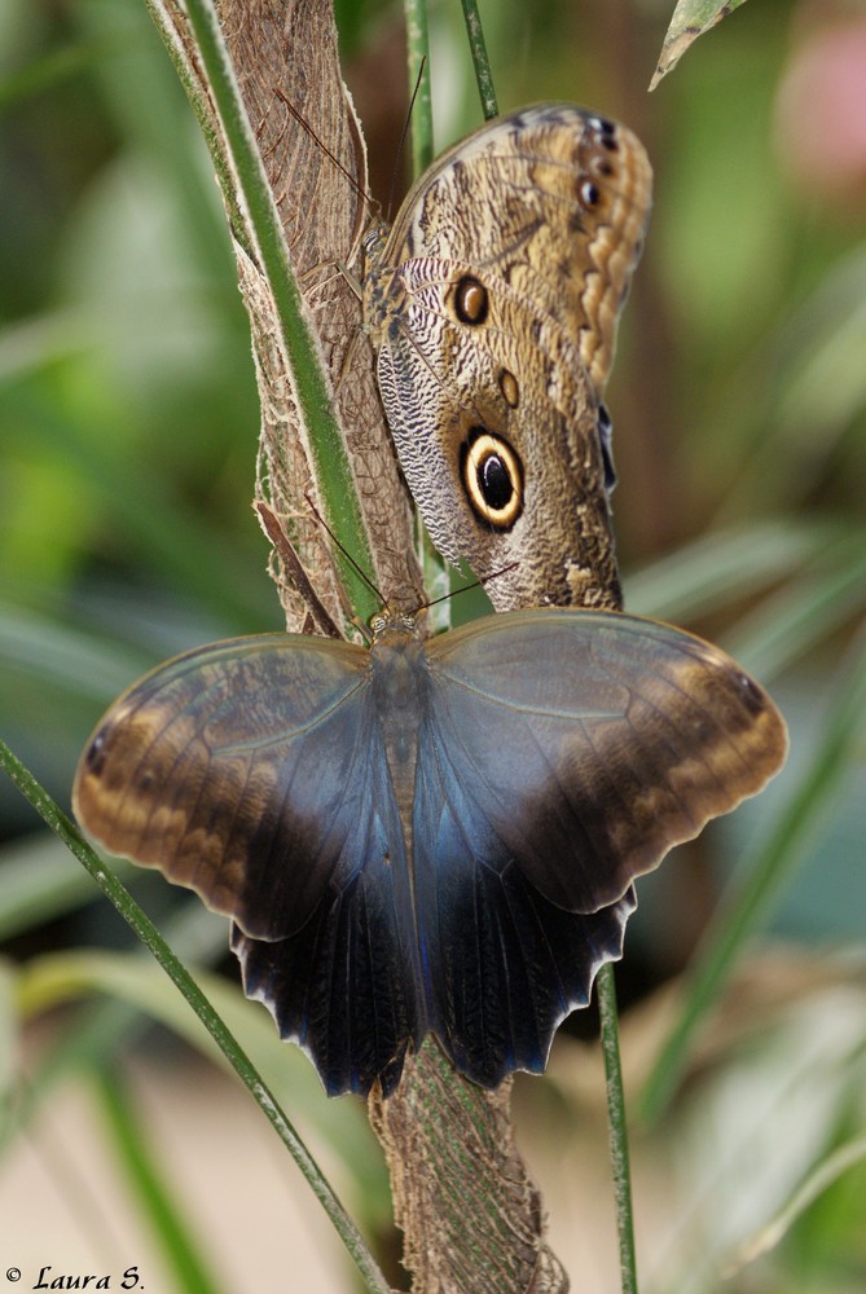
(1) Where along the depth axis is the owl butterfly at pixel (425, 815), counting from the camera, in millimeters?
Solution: The depth is 371 millimeters.
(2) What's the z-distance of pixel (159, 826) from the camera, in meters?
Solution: Somewhere near 0.338 meters.
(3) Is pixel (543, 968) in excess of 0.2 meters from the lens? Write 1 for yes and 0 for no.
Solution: 1
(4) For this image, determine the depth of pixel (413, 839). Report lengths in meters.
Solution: 0.369 meters.
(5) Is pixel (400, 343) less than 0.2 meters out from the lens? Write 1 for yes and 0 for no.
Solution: 0
